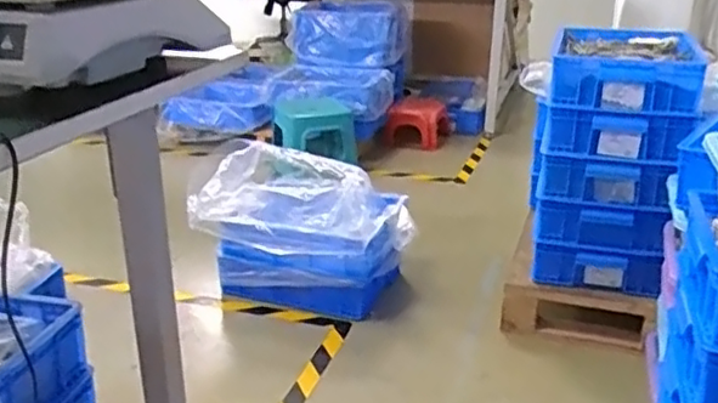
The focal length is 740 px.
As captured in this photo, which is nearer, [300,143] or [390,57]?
[300,143]

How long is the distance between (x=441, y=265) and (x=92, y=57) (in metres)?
1.46

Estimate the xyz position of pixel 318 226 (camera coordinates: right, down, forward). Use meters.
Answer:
(-0.094, 0.058, 1.725)

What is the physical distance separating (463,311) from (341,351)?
1.041 feet

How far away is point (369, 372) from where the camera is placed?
1.58 metres

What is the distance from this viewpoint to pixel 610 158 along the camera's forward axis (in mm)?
1565

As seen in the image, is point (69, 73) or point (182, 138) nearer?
point (69, 73)

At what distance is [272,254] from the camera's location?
1764 mm

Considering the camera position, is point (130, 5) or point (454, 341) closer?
point (130, 5)

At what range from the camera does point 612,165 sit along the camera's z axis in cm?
156.8

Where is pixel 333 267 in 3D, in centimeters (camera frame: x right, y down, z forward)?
(-6.0, 15.7, 174.7)

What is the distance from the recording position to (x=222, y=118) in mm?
2704

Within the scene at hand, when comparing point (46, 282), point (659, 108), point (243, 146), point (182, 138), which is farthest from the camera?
point (182, 138)

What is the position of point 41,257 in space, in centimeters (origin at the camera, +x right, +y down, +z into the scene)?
(-74.3, 13.2, 173.6)

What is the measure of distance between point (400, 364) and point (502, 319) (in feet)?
0.90

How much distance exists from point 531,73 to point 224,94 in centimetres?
132.7

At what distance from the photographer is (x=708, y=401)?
962 mm

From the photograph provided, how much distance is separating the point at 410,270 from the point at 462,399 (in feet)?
1.68

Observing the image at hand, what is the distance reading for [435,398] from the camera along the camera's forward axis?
1.54m

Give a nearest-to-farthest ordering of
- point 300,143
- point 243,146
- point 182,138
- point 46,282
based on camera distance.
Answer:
point 46,282
point 243,146
point 300,143
point 182,138

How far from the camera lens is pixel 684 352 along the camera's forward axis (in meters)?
1.03

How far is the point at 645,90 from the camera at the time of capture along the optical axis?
1.50 meters

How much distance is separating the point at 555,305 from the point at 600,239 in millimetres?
190
